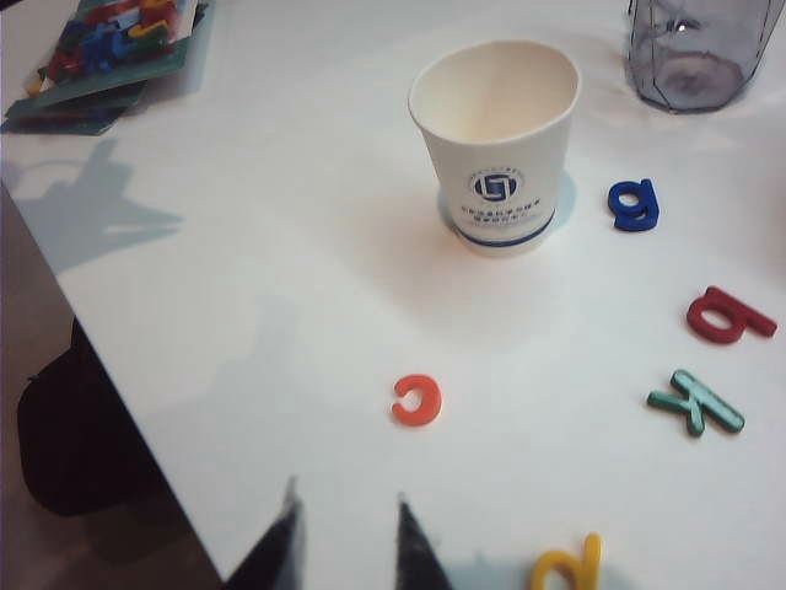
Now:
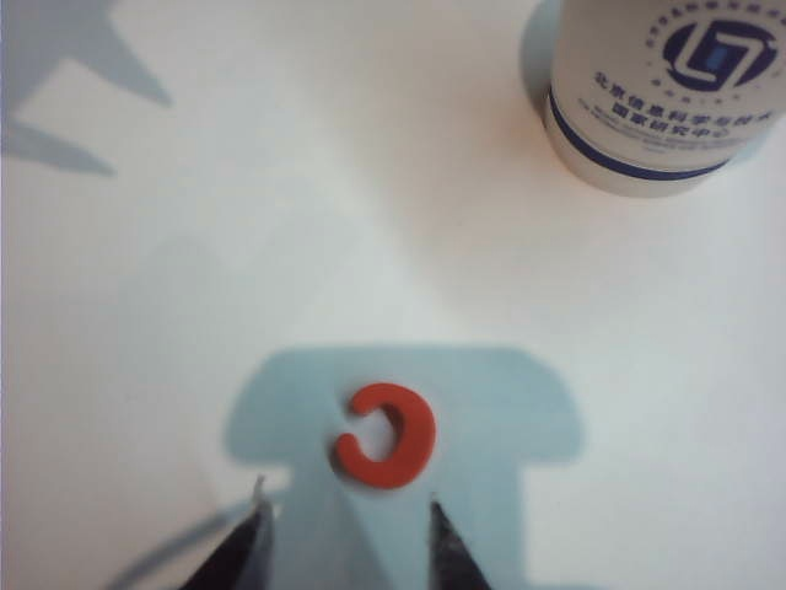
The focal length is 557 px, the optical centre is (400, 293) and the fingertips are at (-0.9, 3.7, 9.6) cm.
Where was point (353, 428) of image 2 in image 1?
[398, 400]
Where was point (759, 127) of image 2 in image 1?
[540, 206]
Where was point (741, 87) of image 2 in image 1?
[513, 195]
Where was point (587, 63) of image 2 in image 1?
[456, 203]
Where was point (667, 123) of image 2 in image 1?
[498, 217]
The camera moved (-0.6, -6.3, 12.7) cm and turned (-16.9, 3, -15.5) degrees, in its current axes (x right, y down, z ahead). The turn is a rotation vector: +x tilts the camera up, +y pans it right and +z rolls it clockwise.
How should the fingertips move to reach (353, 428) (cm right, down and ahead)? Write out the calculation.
In image 1: (398, 400)
Lens distortion: small
Without the rotation = (398, 400) rotated by (16.9, -3, 15.5) degrees = (363, 228)
Parallax in y = 228 - 428 = -200 px
Pixels from centre = 228 - 293 = -65 px
Depth = (focal length · move down - pixels from centre · move ahead) / parallax = (557 · (-6.3) - (-65) · 12.7) / (-200) = (-3509.1 - (-825.5)) / (-200) = -2683.6 / (-200) = 13.4 cm
Right of the camera = (x - centre x) · depth / focal length = (353 - 400) · 13.4 / 557 = -1.1 cm
Down from the camera = (y - centre y) · depth / focal length = (428 - 293) · 13.4 / 557 = 3.2 cm
Offset = (right, down, depth) - fingertips = (-1.1, 3.2, 13.4) - (-0.9, 3.7, 9.6) = (-0.2, -0.5, 3.8) cm
Between the fingers? no
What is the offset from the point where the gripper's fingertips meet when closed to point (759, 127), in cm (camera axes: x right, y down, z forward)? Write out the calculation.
In image 1: (540, 206)
Lens distortion: small
Without the rotation = (540, 206) rotated by (16.9, -3, 15.5) degrees = (562, 70)
Parallax in x = 562 - 759 = -197 px
Pixels from centre = 562 - 400 = 162 px
Depth = (focal length · move right - pixels from centre · move ahead) / parallax = (557 · (-0.6) - 162 · 12.7) / (-197) = (-334.2 - 2057.4) / (-197) = -2391.6 / (-197) = 12.1 cm
Right of the camera = (x - centre x) · depth / focal length = (759 - 400) · 12.1 / 557 = 7.8 cm
Down from the camera = (y - centre y) · depth / focal length = (127 - 293) · 12.1 / 557 = -3.6 cm
Offset = (right, down, depth) - fingertips = (7.8, -3.6, 12.1) - (-0.9, 3.7, 9.6) = (8.7, -7.3, 2.5) cm
Between the fingers? no
